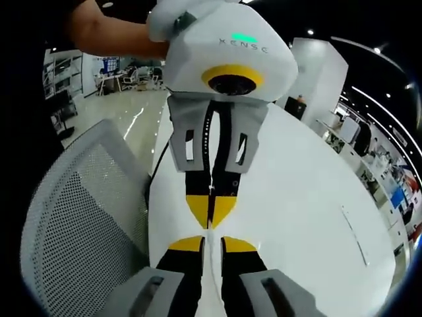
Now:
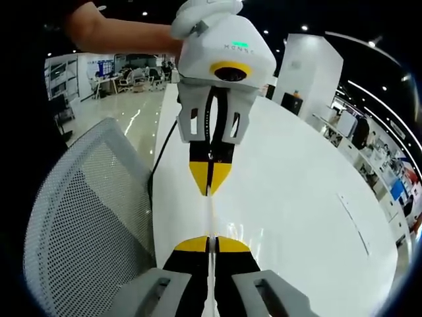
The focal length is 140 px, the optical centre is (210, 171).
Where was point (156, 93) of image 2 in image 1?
[160, 92]
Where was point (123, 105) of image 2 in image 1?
[126, 104]
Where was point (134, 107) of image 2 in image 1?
[137, 105]
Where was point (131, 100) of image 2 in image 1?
[135, 98]
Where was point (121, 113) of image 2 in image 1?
[124, 111]
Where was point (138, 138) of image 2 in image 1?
[140, 136]
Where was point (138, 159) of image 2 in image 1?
[136, 162]
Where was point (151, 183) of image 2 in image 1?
[148, 188]
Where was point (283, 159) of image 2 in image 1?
[285, 166]
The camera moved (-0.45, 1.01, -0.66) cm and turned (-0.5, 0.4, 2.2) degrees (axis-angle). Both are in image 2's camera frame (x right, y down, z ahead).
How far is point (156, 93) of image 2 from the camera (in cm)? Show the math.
In image 1: (160, 92)
Lens distortion: too large to triangulate
Estimated depth ≈ 393.5 cm
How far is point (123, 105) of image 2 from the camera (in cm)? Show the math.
In image 1: (126, 104)
Lens distortion: too large to triangulate
Estimated depth ≈ 288.7 cm
